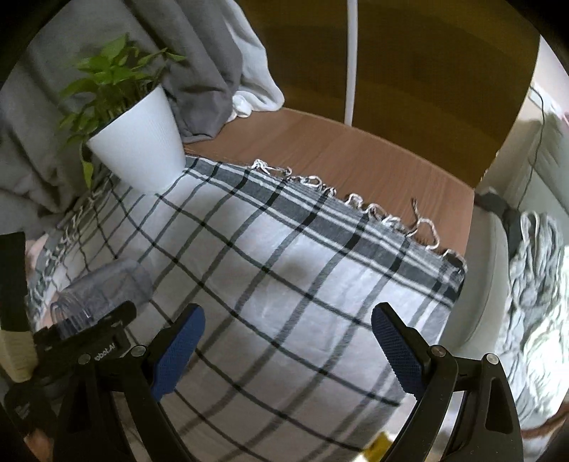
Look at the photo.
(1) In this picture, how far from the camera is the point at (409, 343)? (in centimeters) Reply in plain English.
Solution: Measured from the camera, the point at (409, 343) is 7.1 centimeters away.
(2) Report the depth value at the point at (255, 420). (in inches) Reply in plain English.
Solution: The z-distance from the camera to the point at (255, 420) is 6.2 inches.
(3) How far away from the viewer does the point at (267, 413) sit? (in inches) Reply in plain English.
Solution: The point at (267, 413) has a depth from the camera of 6.4 inches.
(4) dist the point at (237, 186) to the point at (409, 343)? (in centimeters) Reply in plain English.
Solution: The Euclidean distance from the point at (237, 186) to the point at (409, 343) measures 27.5 centimeters.
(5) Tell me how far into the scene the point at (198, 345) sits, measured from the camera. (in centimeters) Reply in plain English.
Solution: The distance from the camera to the point at (198, 345) is 19.9 centimeters.
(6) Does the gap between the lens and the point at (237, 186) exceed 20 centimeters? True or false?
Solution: True
